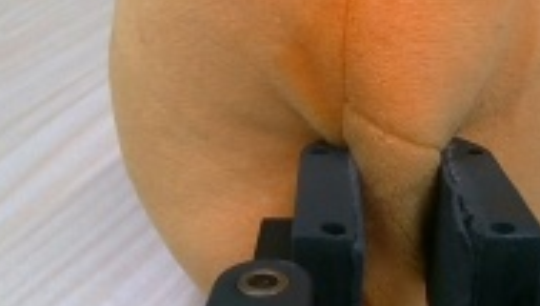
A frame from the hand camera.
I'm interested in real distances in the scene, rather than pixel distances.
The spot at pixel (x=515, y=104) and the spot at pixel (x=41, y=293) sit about 14.3 cm from each other.
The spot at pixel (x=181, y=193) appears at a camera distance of 11.3 cm.
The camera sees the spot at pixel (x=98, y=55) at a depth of 26.0 cm.
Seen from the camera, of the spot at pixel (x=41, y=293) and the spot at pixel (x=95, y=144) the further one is the spot at pixel (x=95, y=144).
